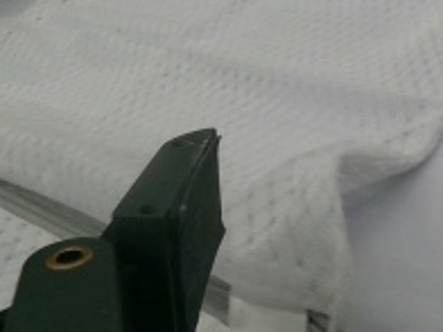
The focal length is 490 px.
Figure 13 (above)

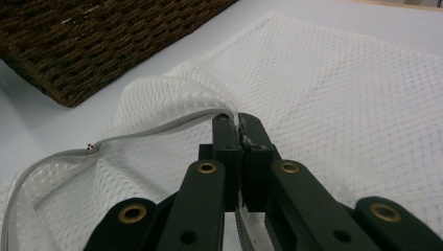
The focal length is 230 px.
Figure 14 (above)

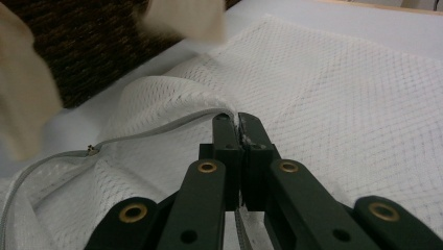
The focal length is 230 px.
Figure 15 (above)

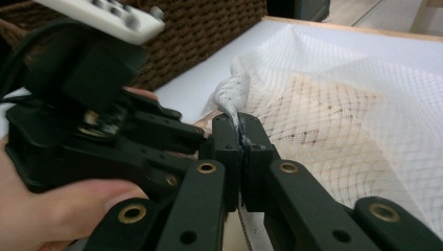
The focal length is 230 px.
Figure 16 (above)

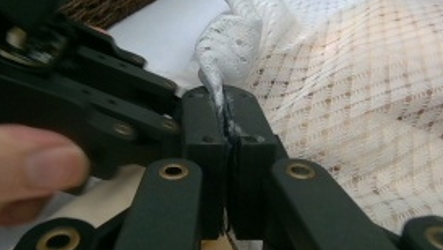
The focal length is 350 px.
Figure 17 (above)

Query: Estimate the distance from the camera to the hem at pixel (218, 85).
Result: 13.7 cm
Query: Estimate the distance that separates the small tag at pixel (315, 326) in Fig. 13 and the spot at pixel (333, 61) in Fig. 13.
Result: 12.8 cm
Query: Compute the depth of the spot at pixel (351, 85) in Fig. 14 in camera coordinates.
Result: 21.0 cm
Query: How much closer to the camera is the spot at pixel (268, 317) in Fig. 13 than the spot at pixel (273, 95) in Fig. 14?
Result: 8.3 cm
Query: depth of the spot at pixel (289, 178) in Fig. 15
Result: 6.9 cm
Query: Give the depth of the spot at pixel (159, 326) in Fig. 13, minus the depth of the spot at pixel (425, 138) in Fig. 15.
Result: -8.7 cm
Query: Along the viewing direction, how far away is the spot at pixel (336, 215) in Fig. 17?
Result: 7.5 cm
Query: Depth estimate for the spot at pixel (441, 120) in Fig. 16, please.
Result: 20.3 cm
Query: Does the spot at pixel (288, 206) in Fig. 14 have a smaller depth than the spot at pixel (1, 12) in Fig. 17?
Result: yes
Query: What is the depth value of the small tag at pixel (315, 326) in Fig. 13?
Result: 13.5 cm
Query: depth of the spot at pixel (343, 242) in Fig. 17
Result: 6.7 cm
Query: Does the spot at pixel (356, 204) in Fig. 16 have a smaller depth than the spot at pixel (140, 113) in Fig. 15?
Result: yes
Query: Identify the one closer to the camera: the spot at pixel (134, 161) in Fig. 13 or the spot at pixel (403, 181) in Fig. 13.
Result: the spot at pixel (403, 181) in Fig. 13
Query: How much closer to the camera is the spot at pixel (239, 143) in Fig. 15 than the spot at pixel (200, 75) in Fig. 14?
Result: 16.2 cm
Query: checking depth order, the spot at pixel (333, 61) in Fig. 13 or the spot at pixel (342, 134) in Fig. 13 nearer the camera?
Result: the spot at pixel (342, 134) in Fig. 13
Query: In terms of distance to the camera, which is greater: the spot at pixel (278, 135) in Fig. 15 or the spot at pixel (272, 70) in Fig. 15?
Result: the spot at pixel (272, 70) in Fig. 15
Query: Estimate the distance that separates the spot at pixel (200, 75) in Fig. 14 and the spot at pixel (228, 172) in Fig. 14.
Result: 19.1 cm
